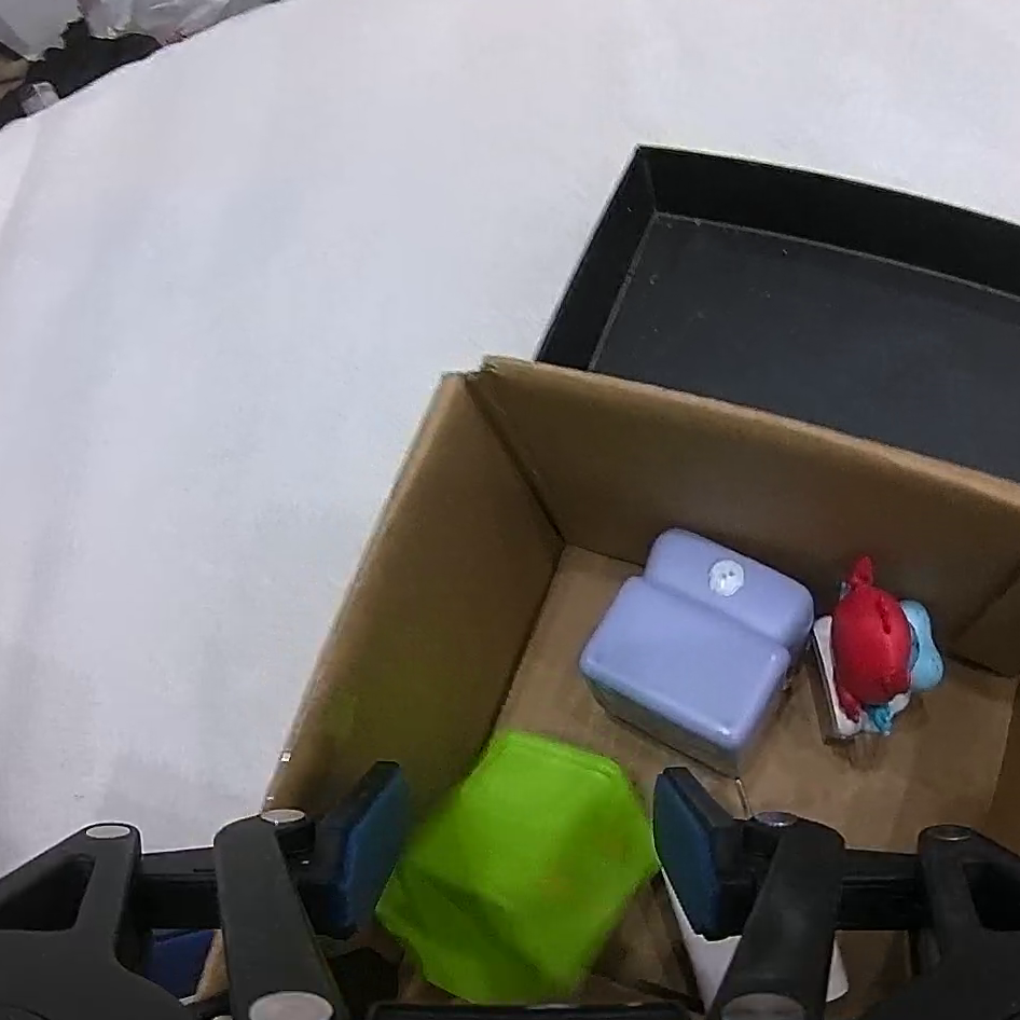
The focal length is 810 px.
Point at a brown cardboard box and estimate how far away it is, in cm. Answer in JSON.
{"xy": [476, 482], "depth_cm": 18.0}
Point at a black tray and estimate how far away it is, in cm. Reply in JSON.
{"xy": [885, 331], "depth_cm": 24.7}
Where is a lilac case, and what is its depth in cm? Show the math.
Pixel: (691, 644)
Endpoints: (613, 600), (783, 689)
Size in the image = √((783 - 613)² + (689 - 600)²) = 192 px
True size ≈ 4.5 cm
Depth = focal length · true size / size in the image = 810 · 4.5 / 192 = 19.0 cm
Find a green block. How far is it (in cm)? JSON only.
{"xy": [524, 881], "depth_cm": 16.6}
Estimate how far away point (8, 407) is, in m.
0.339
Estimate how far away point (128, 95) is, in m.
0.391
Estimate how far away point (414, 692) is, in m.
0.179
